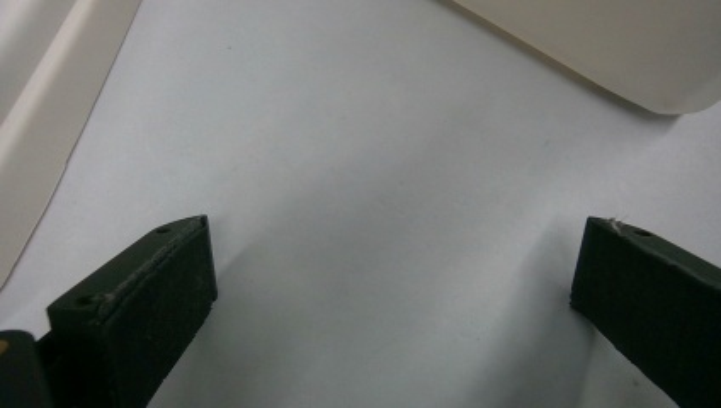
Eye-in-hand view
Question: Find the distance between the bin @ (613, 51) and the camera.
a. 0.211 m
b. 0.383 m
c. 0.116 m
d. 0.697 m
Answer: c

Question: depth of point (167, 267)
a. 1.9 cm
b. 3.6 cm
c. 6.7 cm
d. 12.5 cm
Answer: c

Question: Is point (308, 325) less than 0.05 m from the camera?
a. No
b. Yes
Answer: a

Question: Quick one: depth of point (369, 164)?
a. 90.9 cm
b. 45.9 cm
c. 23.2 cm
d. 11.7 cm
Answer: d

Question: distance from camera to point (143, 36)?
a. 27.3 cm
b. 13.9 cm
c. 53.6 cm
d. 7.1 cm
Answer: b

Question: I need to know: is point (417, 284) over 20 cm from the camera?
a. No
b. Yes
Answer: a

